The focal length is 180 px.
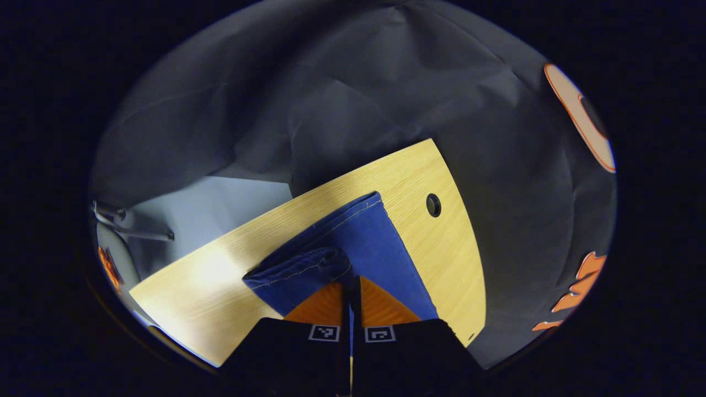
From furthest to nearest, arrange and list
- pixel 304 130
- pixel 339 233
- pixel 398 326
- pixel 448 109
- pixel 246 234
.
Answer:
pixel 304 130, pixel 448 109, pixel 339 233, pixel 246 234, pixel 398 326

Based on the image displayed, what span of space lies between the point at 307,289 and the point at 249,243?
0.10 metres

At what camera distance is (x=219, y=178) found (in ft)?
2.55

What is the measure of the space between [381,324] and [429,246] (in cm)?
31.1

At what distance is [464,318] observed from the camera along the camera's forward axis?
394mm

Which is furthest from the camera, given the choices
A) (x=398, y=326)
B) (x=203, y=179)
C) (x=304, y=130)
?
(x=203, y=179)

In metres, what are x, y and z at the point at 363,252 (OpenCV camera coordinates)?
(0.015, 0.083, 0.252)

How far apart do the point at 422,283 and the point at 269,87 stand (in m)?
0.69

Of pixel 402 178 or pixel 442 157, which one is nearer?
pixel 402 178

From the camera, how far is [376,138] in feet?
1.72

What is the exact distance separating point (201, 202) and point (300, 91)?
83.0 cm

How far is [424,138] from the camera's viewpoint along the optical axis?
1.473 feet

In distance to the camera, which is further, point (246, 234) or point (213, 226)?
point (213, 226)

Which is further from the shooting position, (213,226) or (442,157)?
(213,226)

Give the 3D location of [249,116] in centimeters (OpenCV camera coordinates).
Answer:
(-35.3, -33.4, 45.5)

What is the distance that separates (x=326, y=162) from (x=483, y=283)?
85.7 cm

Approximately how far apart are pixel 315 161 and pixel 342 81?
1.277 ft

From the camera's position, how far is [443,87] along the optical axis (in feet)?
0.95

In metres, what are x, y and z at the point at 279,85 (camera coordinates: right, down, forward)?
(-0.214, -0.389, 0.372)

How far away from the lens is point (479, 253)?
47.0 centimetres

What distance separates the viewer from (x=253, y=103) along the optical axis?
404 millimetres

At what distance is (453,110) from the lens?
0.32 meters

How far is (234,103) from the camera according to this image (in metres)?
0.34
